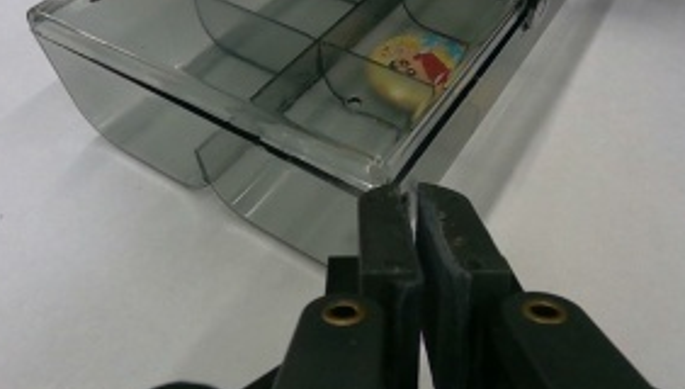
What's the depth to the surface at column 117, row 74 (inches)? 5.7 inches.
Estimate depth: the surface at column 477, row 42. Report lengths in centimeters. 14.4 centimeters.
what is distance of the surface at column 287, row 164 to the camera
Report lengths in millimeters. 125 millimeters.
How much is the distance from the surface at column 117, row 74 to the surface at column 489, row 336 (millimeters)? 121 millimeters.
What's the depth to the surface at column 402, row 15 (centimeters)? 22.1 centimeters.
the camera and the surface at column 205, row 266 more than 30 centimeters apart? No.
